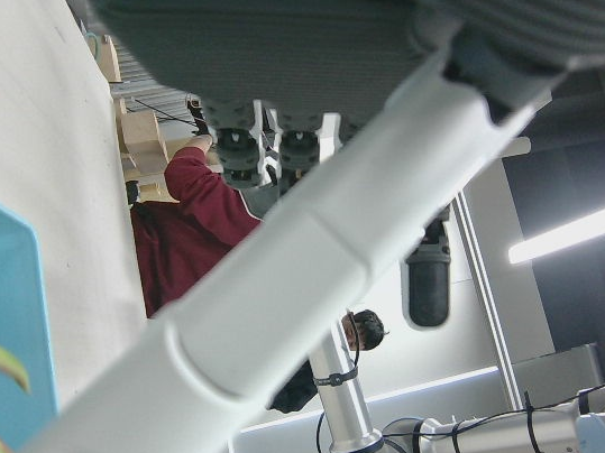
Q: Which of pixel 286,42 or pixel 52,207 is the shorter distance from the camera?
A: Pixel 286,42.
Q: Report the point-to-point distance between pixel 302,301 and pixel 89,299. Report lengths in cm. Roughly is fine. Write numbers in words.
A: Eighty-three centimetres.
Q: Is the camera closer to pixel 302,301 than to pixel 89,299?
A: Yes.
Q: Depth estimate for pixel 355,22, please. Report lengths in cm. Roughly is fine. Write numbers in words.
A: Nine centimetres.
